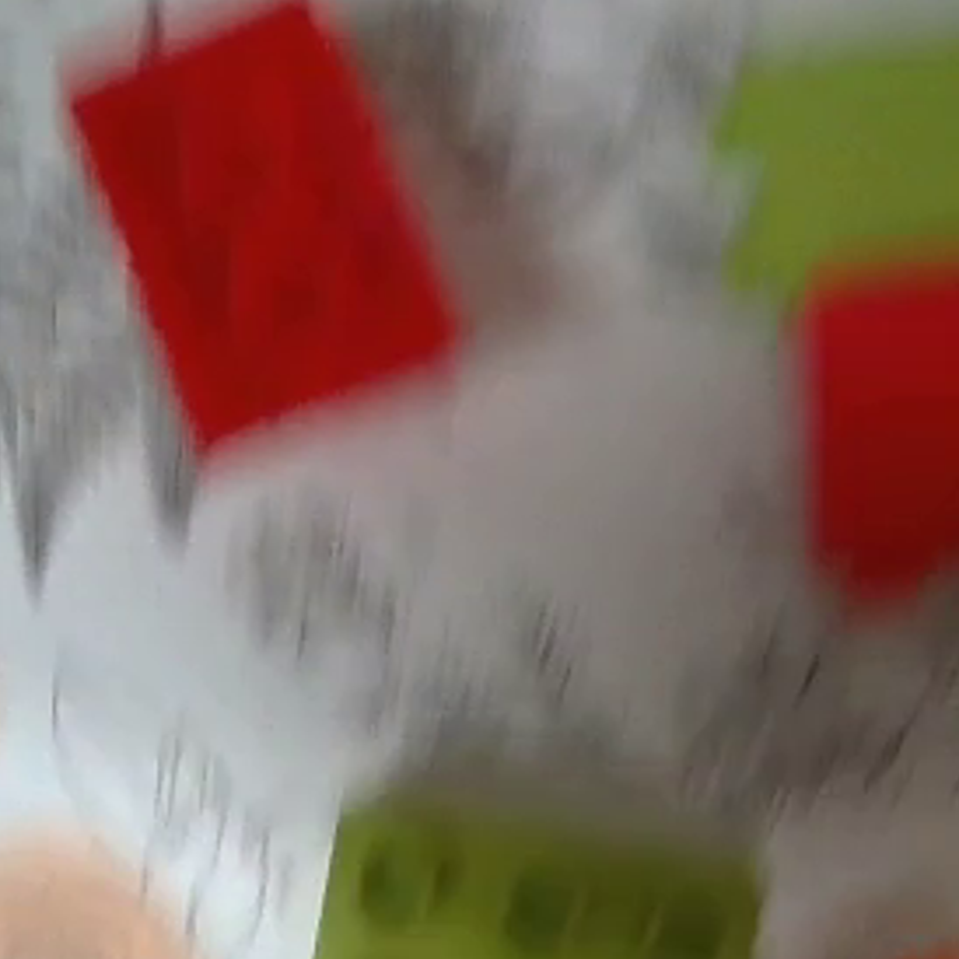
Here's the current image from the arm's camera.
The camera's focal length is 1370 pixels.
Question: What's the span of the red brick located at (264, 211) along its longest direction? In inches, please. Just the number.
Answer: 1.8

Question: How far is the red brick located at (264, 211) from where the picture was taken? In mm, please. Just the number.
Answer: 149

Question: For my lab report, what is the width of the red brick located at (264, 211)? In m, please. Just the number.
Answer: 0.032

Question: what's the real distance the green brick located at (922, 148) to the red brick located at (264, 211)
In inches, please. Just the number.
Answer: 2.9

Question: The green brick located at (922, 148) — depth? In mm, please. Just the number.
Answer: 152

